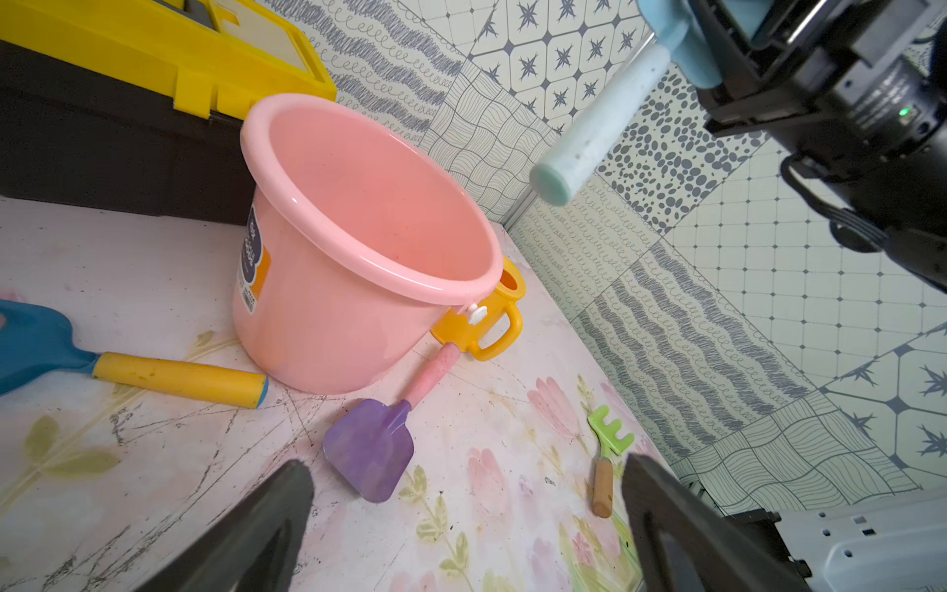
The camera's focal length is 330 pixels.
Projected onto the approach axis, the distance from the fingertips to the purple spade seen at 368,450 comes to 14.3 centimetres.
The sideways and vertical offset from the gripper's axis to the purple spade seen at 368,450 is 8.9 centimetres to the left and 16.9 centimetres down.
